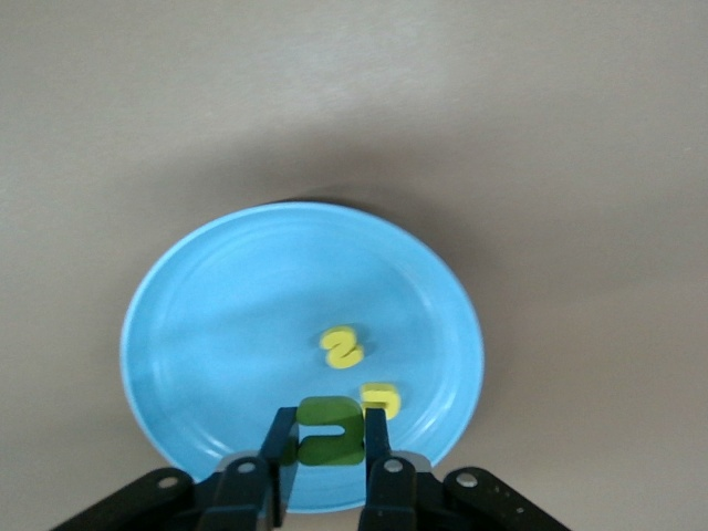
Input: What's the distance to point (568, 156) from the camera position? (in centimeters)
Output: 22
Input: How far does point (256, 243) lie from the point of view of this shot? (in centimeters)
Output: 22
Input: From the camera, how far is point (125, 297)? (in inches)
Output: 9
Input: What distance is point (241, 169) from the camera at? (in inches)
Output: 9
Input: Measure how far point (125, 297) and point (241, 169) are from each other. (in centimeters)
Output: 10
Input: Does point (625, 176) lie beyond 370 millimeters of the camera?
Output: no
